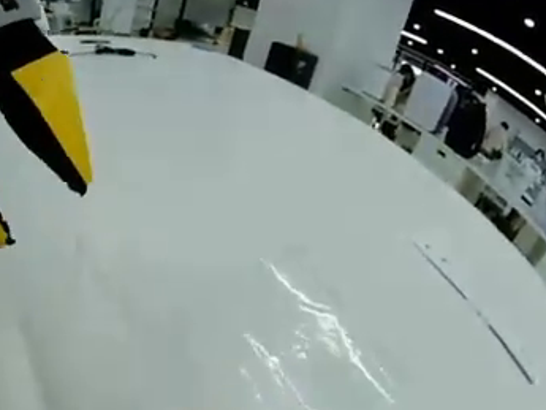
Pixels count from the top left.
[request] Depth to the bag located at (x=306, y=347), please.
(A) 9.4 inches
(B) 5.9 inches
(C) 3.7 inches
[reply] (A)
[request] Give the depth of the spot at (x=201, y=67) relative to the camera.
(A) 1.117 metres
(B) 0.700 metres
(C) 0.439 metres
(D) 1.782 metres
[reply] (A)
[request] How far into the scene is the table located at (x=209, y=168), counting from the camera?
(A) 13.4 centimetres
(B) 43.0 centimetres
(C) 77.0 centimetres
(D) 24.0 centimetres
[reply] (B)
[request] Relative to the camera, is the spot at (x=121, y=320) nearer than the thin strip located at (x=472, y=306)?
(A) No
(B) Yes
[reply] (B)
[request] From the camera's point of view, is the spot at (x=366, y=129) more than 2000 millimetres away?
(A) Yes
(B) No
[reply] (B)
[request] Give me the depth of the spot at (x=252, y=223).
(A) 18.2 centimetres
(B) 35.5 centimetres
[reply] (B)
